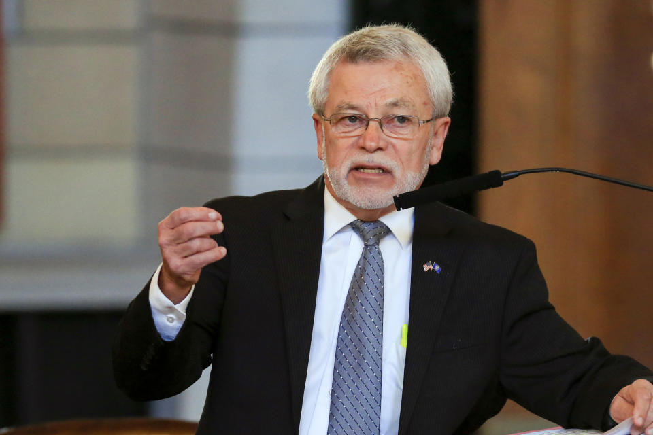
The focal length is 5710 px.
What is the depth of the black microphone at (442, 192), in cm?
666.5
